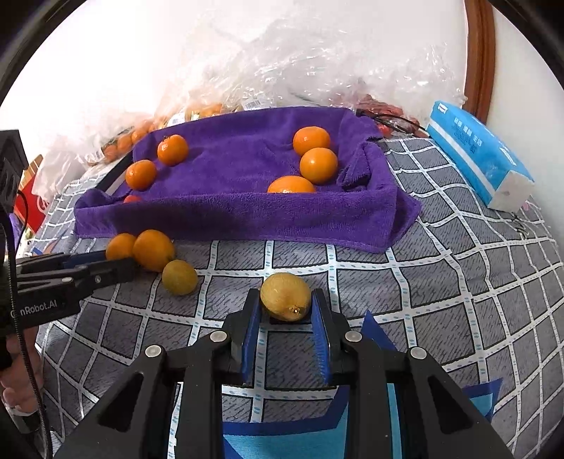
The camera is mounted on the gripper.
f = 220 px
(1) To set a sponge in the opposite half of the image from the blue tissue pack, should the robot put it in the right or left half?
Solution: left
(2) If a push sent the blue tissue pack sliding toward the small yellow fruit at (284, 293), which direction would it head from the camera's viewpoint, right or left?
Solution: left
